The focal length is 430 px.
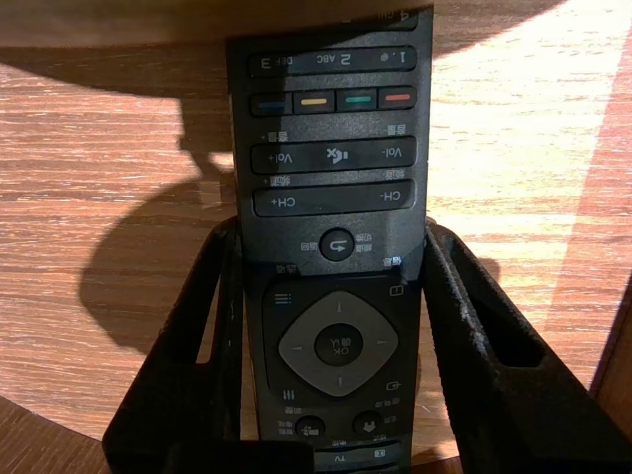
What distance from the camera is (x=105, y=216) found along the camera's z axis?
133 mm

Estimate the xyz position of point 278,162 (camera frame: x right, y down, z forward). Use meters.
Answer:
(-0.007, -0.014, 0.078)

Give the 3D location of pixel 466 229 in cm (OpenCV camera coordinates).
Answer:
(4.5, -0.2, 13.3)

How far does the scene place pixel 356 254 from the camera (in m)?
0.083

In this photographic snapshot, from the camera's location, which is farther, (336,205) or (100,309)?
(100,309)

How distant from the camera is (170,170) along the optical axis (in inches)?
4.99

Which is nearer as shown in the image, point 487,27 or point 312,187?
point 312,187

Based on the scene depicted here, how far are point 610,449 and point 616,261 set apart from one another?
9.8cm

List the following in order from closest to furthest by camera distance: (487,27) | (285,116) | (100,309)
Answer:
(285,116) → (487,27) → (100,309)

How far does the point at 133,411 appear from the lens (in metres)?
0.052

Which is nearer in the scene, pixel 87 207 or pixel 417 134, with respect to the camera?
pixel 417 134

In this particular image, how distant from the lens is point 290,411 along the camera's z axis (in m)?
0.088

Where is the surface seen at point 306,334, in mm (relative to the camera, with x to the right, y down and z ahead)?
(-2, 19, 85)

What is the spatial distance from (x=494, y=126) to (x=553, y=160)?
0.020 meters

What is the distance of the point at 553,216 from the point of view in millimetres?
130

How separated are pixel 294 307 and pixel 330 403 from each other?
0.023 metres

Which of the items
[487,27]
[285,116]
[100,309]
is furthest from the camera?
[100,309]

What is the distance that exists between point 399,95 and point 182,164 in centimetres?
7.4

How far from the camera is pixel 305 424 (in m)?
0.088

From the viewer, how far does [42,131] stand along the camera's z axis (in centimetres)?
12.4

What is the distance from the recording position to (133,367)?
0.156m

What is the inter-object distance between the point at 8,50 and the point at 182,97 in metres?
0.053

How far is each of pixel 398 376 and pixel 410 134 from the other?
0.160 ft
